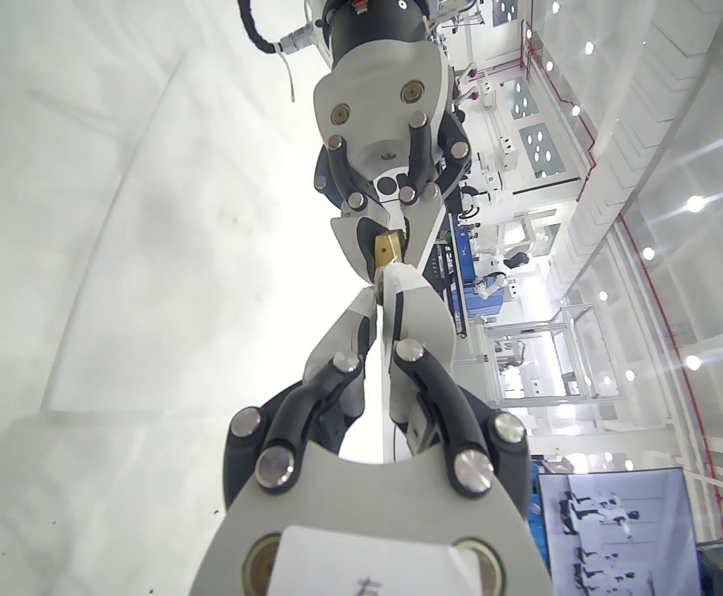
[request] What is the depth separation between point (488,559) and point (480,52), the farther of the two?
1. 10518 mm
2. 5870 mm
[reply] 2.
[request] What is the depth separation between point (194,200) and point (548,375), the farther of the two?
1. 14255 mm
2. 3017 mm
3. 6558 mm
[reply] 2.
[request] What is the depth separation between point (453,555) and point (127,143), the farther of the two?
1. 592 mm
2. 1288 mm
3. 125 mm
4. 272 mm
[reply] 3.
[request] I want to know how far point (657,460) is from the camera.
1. 7590 mm
2. 3424 mm
3. 2300 mm
4. 5098 mm
[reply] 2.
[request] How far do you reckon point (480,52) is from point (127,143)?
1. 8248 mm
2. 2753 mm
3. 5721 mm
4. 3968 mm
[reply] 1.
